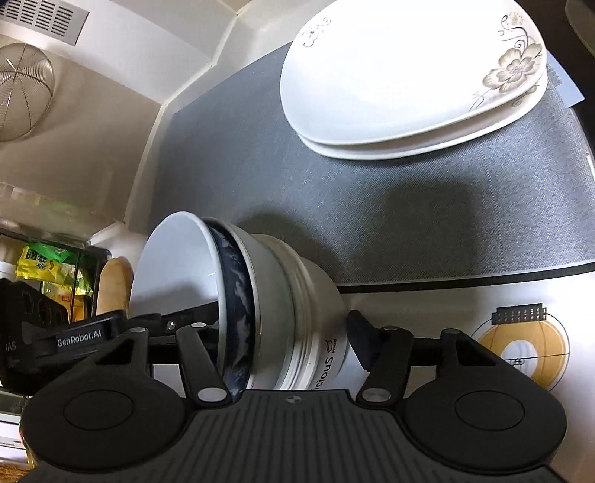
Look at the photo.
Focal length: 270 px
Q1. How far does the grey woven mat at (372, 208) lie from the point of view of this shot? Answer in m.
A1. 0.182 metres or so.

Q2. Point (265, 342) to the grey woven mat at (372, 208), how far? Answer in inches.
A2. 4.7 inches

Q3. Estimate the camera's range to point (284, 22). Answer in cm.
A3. Maybe 34.2 centimetres.

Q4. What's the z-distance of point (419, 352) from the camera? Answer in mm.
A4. About 80 millimetres from the camera.

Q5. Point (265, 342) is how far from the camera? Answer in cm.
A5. About 10.8 centimetres.

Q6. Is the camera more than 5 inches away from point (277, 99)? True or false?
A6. True.

